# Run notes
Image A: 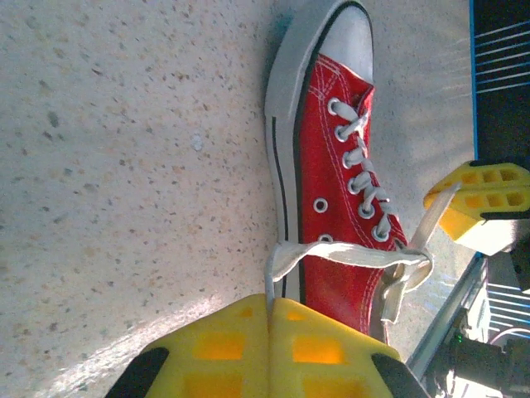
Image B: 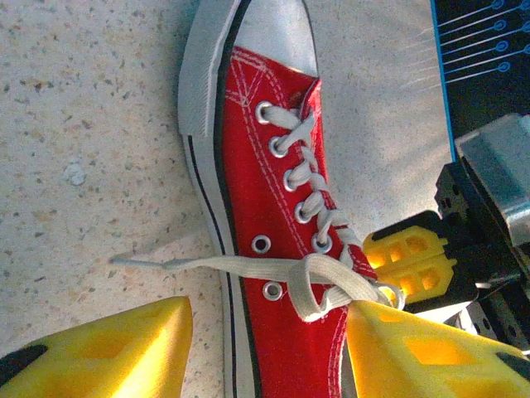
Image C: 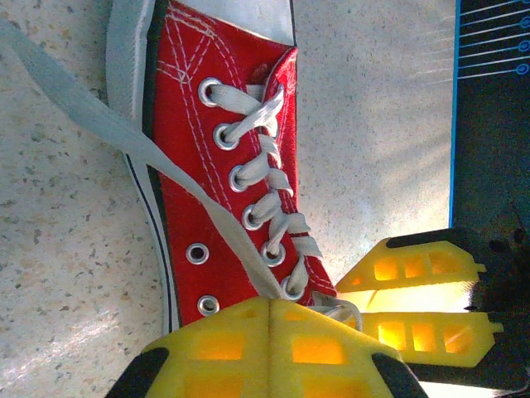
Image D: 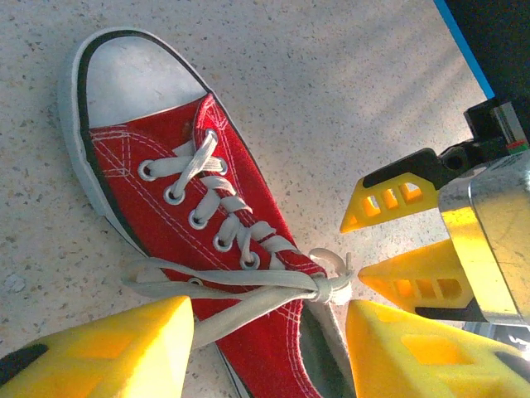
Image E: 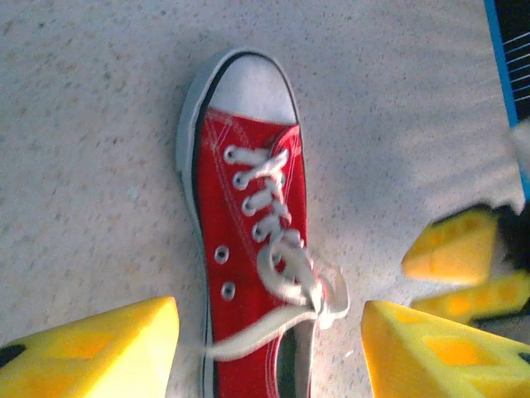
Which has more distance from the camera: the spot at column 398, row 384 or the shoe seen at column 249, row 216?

shoe seen at column 249, row 216

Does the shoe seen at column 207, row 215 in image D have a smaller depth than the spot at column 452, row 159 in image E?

yes

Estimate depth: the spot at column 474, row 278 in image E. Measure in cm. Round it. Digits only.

22

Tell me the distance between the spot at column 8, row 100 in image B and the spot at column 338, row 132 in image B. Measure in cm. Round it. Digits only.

23

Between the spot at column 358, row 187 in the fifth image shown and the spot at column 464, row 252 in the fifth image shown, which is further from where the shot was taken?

spot at column 358, row 187 in the fifth image shown

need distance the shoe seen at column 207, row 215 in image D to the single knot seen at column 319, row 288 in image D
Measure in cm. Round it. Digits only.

6

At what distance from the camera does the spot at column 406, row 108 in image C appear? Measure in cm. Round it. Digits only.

38

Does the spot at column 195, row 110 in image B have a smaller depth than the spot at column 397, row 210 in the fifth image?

yes

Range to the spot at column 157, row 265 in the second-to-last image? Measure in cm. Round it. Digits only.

15

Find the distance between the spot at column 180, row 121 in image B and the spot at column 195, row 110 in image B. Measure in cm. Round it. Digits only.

1

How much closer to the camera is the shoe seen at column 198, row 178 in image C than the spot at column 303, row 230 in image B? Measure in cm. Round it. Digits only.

3

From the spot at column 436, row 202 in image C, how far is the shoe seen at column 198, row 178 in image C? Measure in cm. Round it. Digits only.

52

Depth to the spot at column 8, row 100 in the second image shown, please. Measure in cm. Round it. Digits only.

11

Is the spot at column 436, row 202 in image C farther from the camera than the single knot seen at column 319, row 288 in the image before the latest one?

yes

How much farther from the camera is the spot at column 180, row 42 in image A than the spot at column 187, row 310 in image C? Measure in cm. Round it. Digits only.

4

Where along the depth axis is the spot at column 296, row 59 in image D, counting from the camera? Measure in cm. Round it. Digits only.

29

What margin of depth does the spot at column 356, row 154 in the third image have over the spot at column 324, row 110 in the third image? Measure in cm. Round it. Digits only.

5

